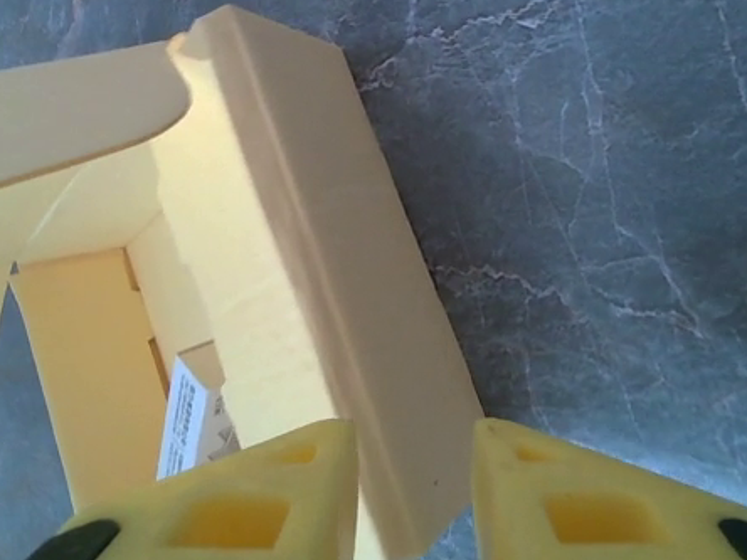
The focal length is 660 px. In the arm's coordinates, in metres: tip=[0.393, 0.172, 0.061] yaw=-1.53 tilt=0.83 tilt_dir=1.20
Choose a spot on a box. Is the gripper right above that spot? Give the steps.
Box: at (199, 433)
Going straight down, the gripper lands at: (576, 364)
Gap right in the picture ~ -0.084 m
Gap up in the picture ~ -0.033 m
Picture right, in the arm's axes = (cos(yaw), sin(yaw)) = (cos(-1.53), sin(-1.53)) = (0.041, -0.999)
Picture up, in the arm's axes = (-sin(yaw), cos(yaw)) = (0.999, 0.041)
Move = gap right * picture right + gap up * picture up = -0.084 * (0.041, -0.999) + (-0.033) * (0.999, 0.041) = (-0.036, 0.083) m
Goal = tip + move = (0.393, 0.172) + (-0.036, 0.083) = (0.357, 0.255) m
Distance to move = sqrt((-0.036)**2 + 0.083**2) = 0.090 m
Lined up (within 0.02 m)? 0.090 >= 0.02, so no
